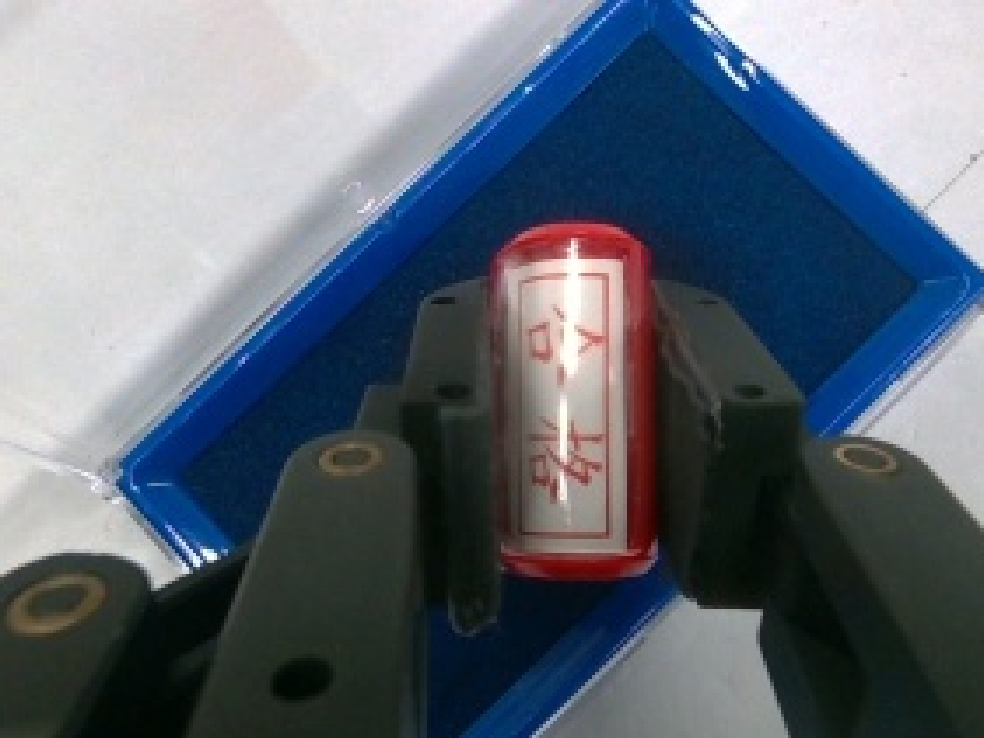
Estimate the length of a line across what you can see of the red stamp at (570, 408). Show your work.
True size ≈ 4.8 cm
Edge pixels: (570, 225), (570, 578)
Size in pixels = 578 - 225 = 353 px
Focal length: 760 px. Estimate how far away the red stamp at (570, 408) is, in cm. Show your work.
Depth = focal length * true size / size in pixels = 760 * 4.8 / 353 = 10.3 cm
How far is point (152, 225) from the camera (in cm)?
15.2
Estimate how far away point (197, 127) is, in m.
0.153
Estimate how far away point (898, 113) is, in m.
0.146
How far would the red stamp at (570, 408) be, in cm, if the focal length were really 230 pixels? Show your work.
Depth = focal length * true size / size in pixels = 230 * 4.8 / 353 = 3.1 cm
